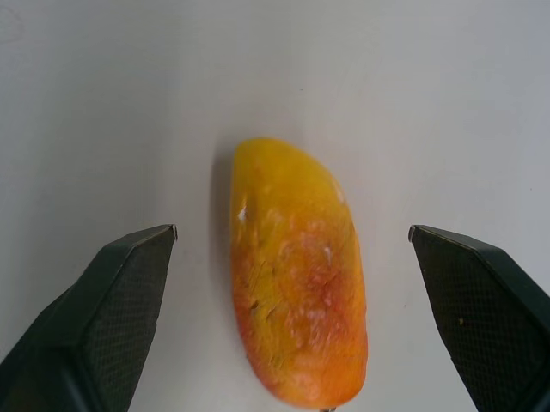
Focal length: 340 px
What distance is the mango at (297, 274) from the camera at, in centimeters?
~11cm.

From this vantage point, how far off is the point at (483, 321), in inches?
~3in.

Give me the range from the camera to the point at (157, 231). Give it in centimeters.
~9cm.

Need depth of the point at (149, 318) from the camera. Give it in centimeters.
~8cm.

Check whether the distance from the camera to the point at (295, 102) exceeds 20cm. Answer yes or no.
No.

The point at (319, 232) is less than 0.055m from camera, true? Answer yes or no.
No.

